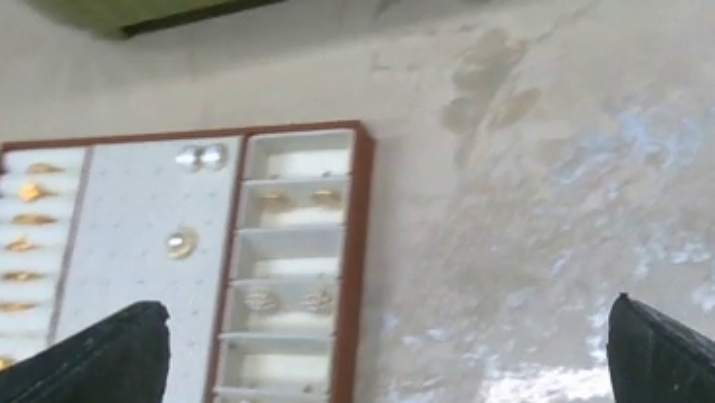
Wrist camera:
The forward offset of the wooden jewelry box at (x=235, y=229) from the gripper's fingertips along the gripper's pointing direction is 14.6 cm.
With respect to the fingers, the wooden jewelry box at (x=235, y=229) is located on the left.
